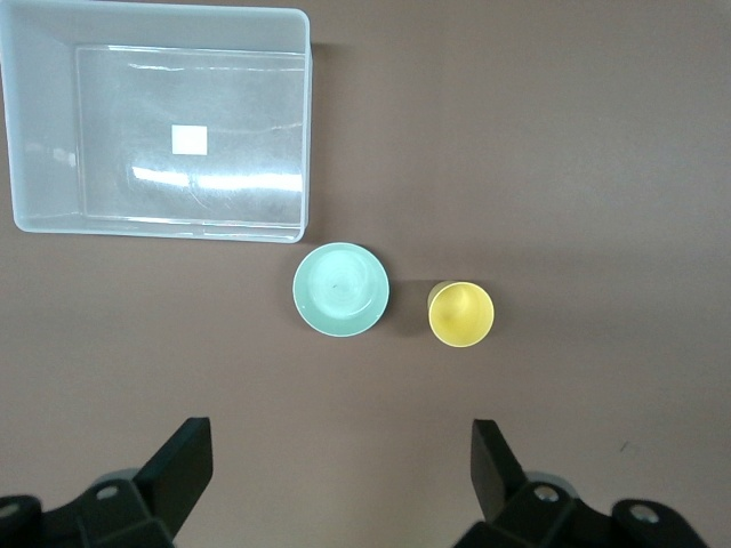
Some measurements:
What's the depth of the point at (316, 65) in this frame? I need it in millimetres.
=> 551 mm
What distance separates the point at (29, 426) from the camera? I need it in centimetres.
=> 62.4 cm
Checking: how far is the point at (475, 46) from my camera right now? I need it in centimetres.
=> 54.8 cm
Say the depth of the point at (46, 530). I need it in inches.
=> 3.9 in
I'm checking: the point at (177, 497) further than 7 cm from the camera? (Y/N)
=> Y
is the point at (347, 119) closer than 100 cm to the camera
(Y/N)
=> Y
